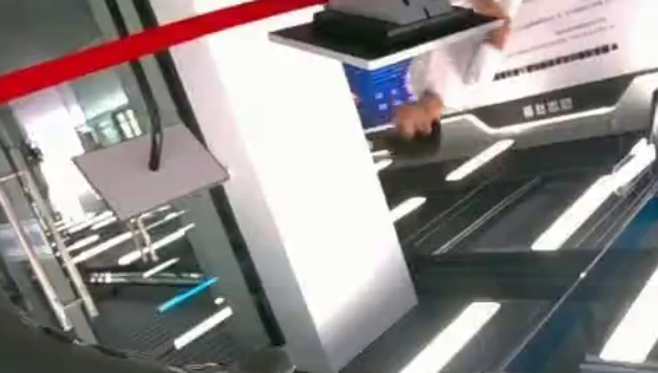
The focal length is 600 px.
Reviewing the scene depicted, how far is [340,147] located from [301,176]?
1.308 ft

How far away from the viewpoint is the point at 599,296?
3303mm

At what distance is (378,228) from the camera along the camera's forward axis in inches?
163.56

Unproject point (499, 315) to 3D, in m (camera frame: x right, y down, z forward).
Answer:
(1.006, 0.760, 3.419)

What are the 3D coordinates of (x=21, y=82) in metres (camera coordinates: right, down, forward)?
(-0.576, -0.192, 1.179)

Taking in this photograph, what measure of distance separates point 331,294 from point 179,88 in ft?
5.326

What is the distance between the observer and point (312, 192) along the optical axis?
12.595 feet

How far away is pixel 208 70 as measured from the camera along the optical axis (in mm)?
3586

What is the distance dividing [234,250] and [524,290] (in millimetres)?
1970

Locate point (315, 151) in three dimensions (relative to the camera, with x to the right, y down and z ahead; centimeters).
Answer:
(-8.1, -21.3, 389.0)

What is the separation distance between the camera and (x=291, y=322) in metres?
3.947

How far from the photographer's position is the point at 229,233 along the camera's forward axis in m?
4.156

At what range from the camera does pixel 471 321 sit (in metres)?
3.414

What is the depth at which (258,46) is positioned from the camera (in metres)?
3.695

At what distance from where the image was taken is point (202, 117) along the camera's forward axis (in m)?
3.808
